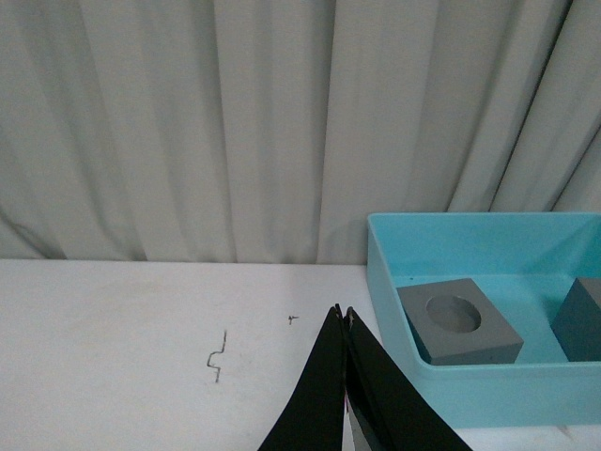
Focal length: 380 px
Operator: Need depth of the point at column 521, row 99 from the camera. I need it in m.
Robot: Its depth is about 0.41 metres.
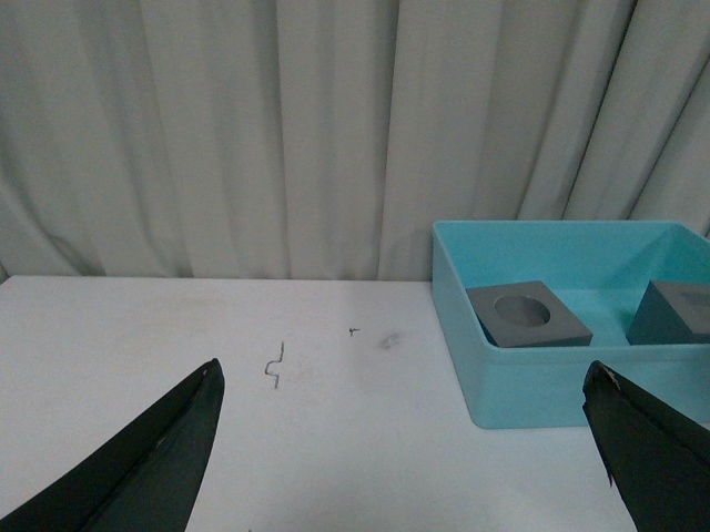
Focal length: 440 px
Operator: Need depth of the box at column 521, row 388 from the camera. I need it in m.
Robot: Its depth is about 0.37 metres.
